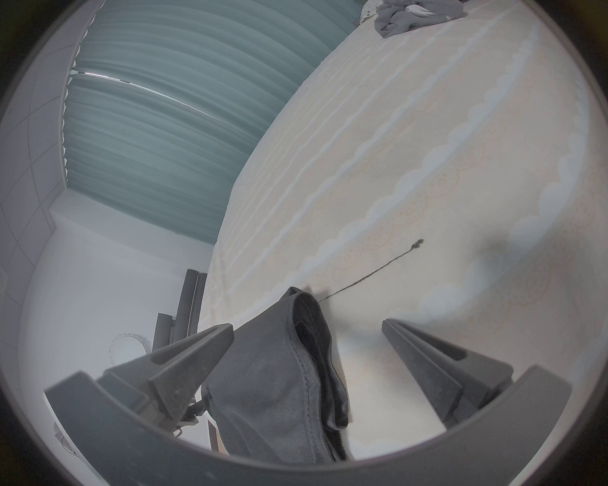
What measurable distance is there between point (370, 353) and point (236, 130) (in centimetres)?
164.6

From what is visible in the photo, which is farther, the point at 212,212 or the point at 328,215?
the point at 212,212

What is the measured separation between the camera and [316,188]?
7.78 inches

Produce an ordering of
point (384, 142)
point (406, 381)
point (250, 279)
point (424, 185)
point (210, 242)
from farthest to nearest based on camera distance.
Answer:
point (210, 242)
point (250, 279)
point (384, 142)
point (424, 185)
point (406, 381)

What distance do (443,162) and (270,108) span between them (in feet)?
4.94

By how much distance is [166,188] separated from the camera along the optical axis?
56.29 inches

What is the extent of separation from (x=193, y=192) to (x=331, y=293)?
6.516 feet

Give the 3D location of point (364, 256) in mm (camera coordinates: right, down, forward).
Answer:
(44, 9, 115)

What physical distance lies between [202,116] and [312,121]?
1392 millimetres

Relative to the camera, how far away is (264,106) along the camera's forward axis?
1074mm

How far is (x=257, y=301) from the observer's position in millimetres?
224

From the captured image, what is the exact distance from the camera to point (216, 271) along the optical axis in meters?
0.56

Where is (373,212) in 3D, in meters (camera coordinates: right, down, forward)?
(0.054, -0.024, 0.121)

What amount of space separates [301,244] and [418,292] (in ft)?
0.41

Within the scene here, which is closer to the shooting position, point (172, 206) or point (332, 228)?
point (332, 228)

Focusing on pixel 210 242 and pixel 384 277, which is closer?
pixel 384 277

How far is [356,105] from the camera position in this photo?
189 mm

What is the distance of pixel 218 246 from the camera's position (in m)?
0.69

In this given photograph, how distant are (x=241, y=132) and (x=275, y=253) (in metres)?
1.48

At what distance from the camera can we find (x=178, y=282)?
6.314 ft

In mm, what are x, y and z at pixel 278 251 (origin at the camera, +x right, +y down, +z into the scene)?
(-35, 10, 221)

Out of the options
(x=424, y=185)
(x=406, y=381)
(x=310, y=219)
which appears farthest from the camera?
(x=310, y=219)

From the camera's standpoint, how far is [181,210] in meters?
1.69
